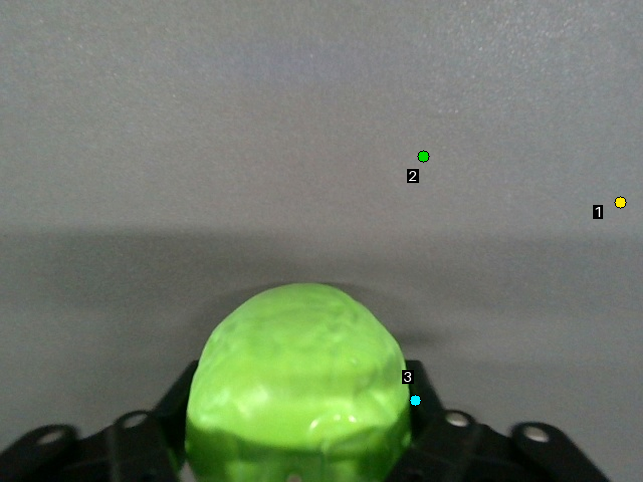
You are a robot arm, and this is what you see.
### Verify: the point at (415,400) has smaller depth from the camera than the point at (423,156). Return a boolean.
true

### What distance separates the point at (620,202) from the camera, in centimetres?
15.5

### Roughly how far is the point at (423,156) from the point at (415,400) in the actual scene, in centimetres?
8.9

